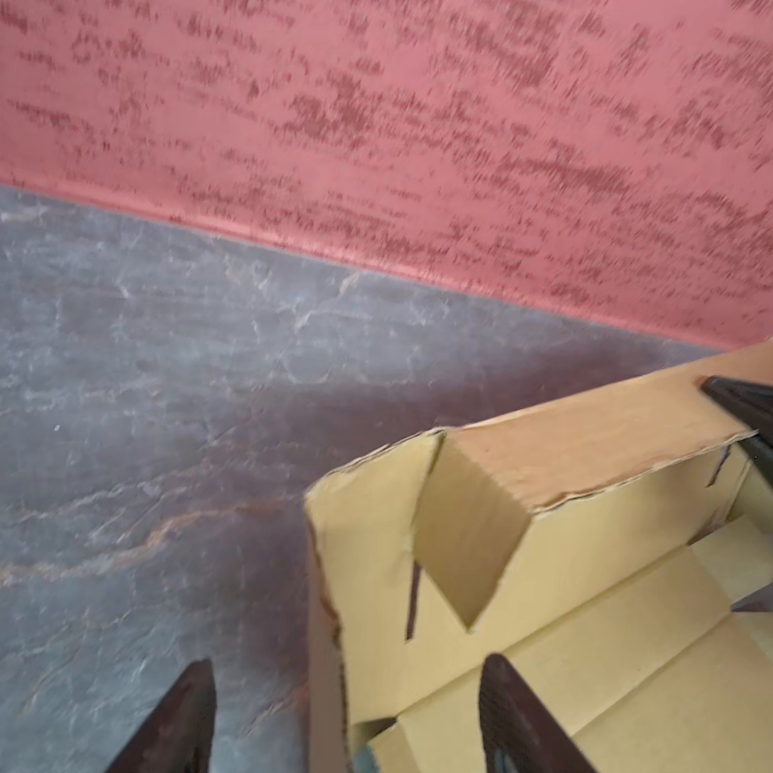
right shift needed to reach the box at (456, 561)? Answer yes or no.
yes
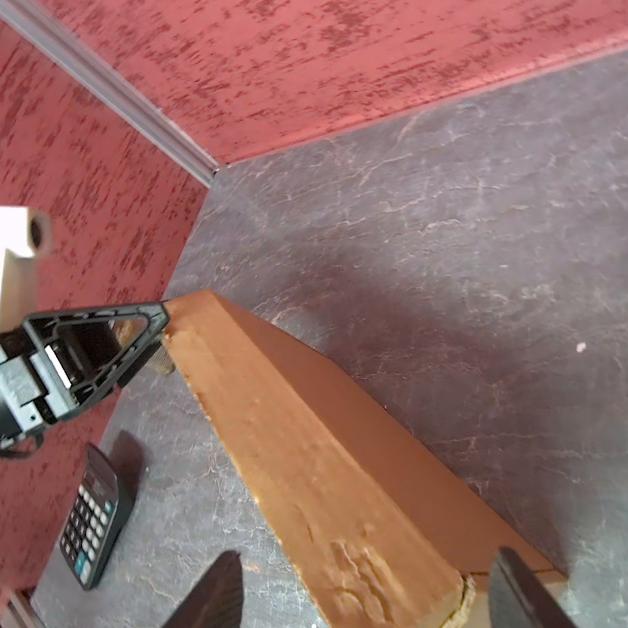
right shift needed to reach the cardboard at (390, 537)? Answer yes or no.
yes
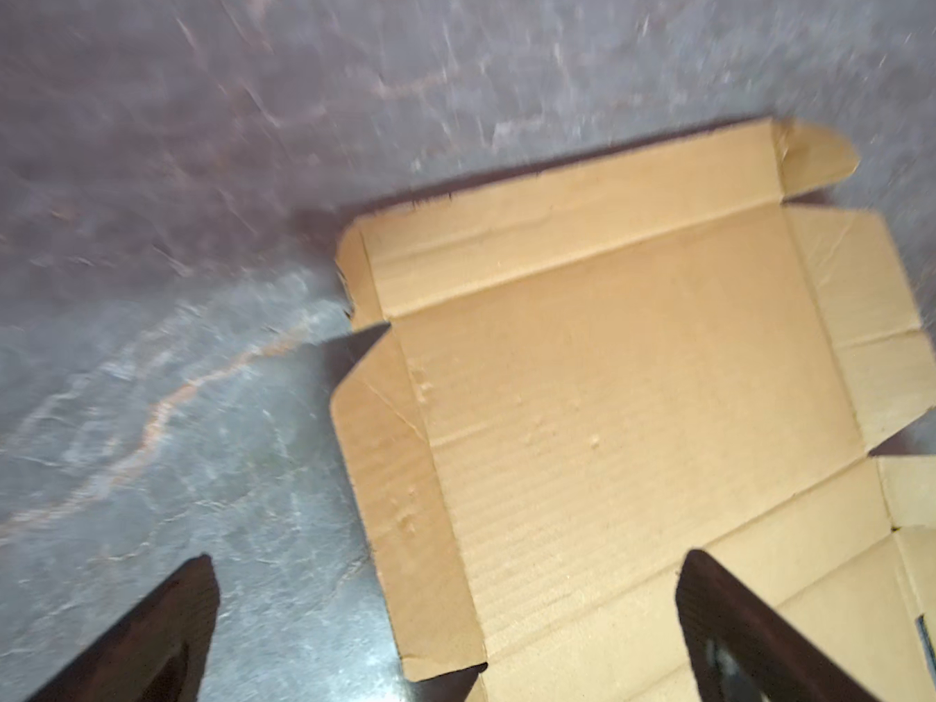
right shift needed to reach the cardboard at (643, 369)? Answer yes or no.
yes
